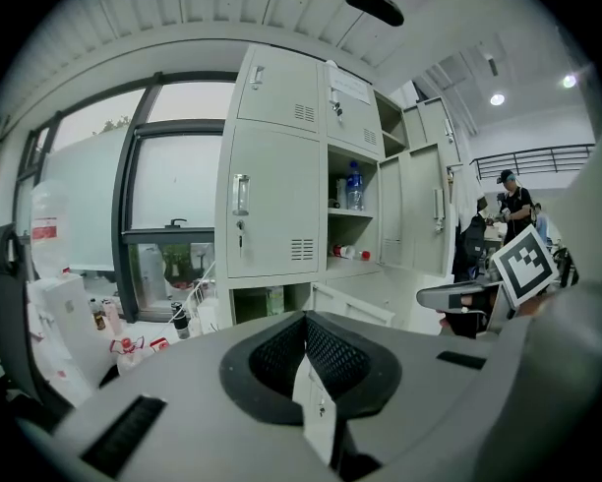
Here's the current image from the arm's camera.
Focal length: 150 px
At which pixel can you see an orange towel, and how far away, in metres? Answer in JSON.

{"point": null, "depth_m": null}

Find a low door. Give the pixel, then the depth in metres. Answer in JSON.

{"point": [359, 306], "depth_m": 0.309}

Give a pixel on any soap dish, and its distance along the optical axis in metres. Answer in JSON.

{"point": null, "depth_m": null}

